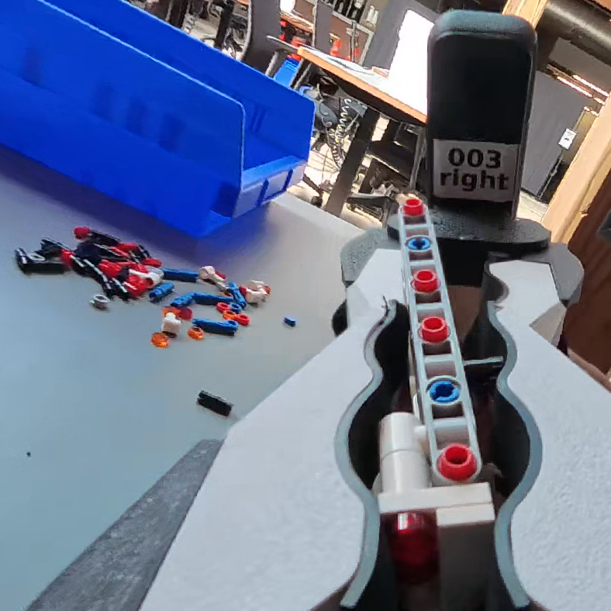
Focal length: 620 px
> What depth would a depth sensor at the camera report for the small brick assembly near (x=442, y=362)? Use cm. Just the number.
11.0
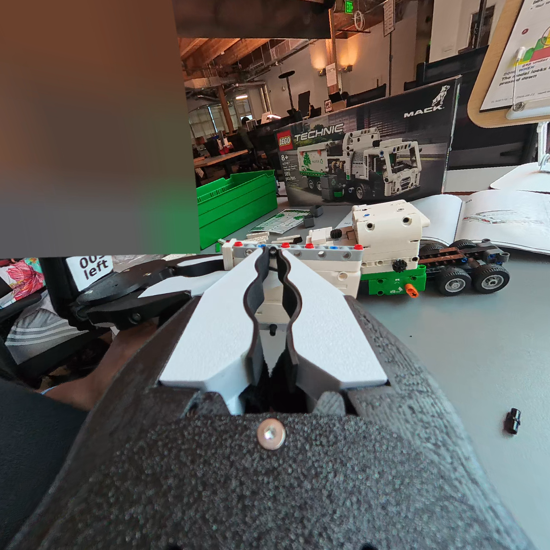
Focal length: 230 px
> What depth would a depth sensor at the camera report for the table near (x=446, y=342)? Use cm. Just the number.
20.9
